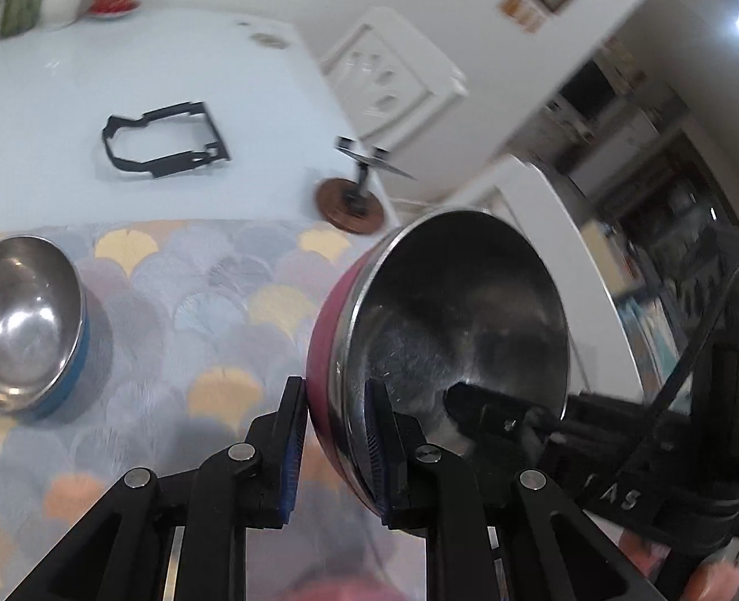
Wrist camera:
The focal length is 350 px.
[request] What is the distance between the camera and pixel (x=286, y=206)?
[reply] Close to 363mm.
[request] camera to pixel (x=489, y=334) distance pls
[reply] It's 164mm away.
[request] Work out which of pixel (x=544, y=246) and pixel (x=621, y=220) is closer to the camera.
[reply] pixel (x=544, y=246)
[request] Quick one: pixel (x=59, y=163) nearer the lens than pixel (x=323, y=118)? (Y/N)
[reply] Y
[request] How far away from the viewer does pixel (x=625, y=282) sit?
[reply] 2341mm.
